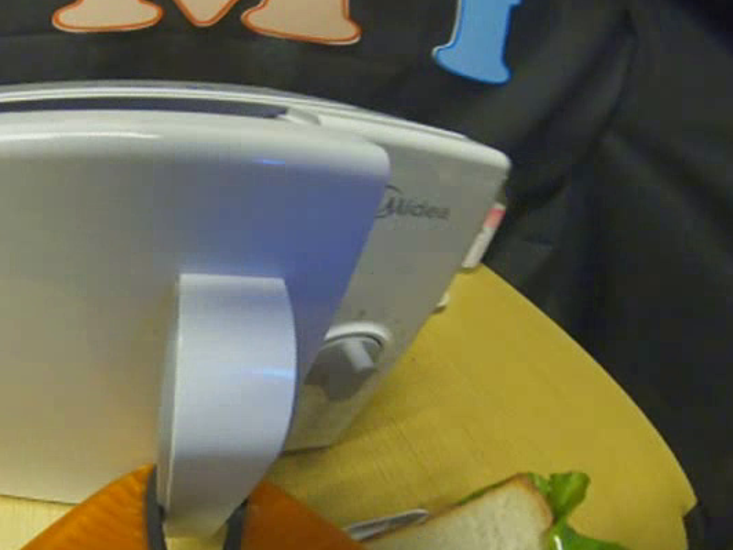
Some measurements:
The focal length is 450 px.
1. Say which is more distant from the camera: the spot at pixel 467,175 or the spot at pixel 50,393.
spot at pixel 467,175
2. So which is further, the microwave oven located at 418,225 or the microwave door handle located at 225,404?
microwave oven
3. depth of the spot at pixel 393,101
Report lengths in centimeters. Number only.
54.9
